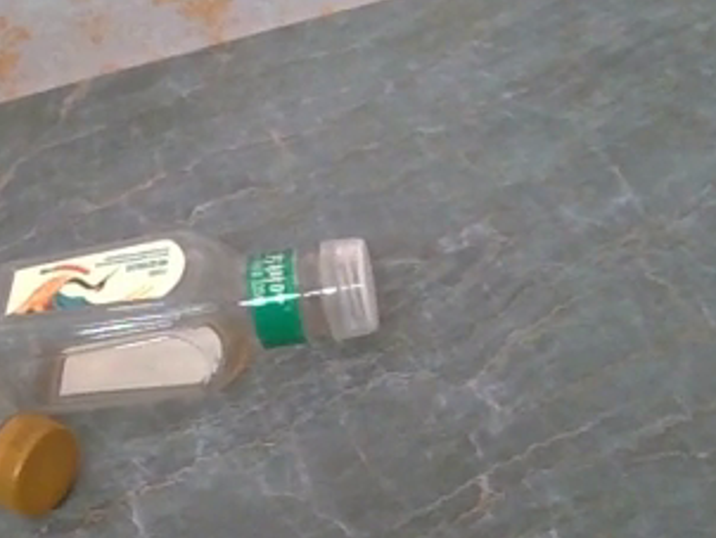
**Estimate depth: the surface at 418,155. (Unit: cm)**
47.9 cm, roughly.

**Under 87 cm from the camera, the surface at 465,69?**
Yes

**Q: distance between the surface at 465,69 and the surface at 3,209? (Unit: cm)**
The distance is about 26.8 cm.

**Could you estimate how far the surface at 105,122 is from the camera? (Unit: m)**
0.553 m or so.

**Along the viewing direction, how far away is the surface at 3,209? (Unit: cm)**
Estimated at 51.2 cm.

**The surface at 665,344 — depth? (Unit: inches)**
It's roughly 14.8 in from the lens.

